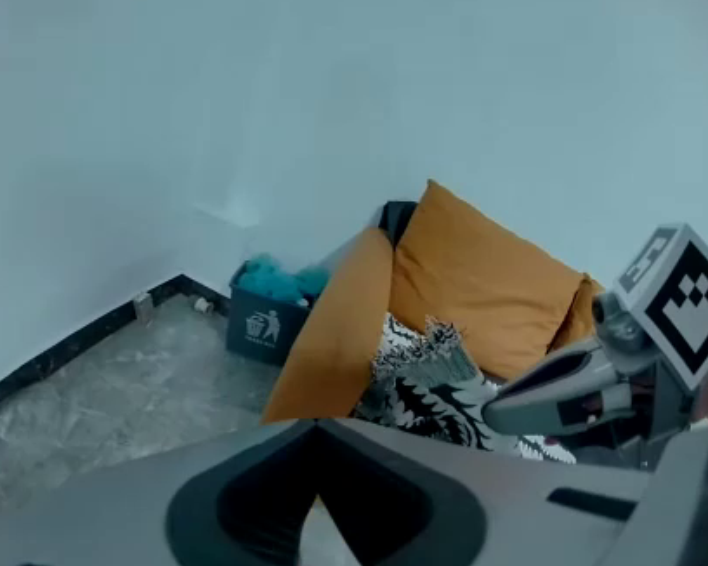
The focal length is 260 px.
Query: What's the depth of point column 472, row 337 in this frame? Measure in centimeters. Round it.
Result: 61 centimeters.
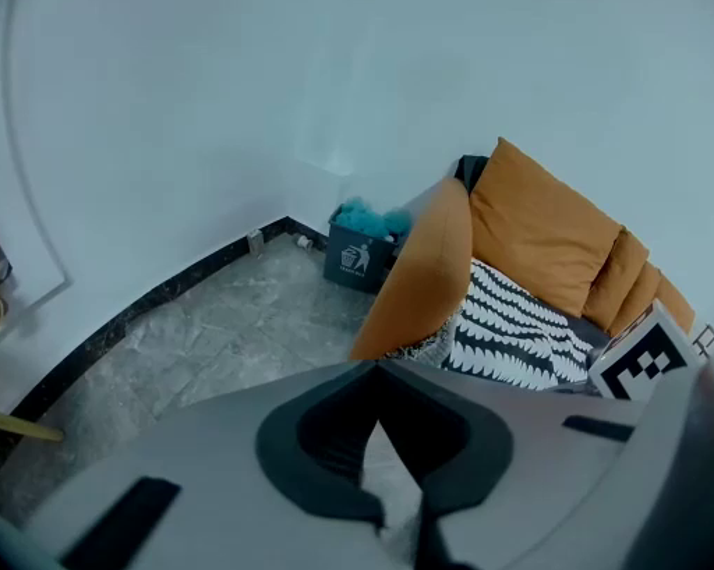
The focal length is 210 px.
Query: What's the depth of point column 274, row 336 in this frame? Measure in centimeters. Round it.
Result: 66 centimeters.
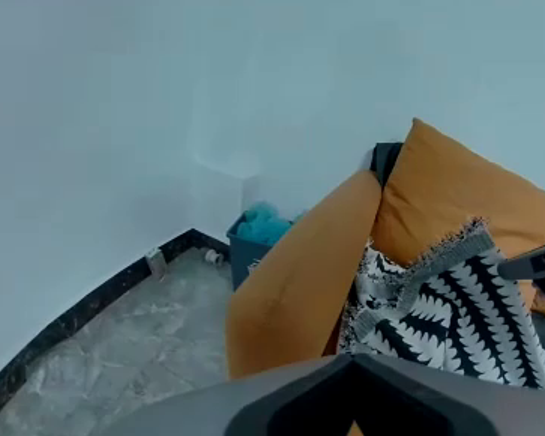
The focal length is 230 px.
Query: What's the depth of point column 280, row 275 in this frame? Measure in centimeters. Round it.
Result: 20 centimeters.
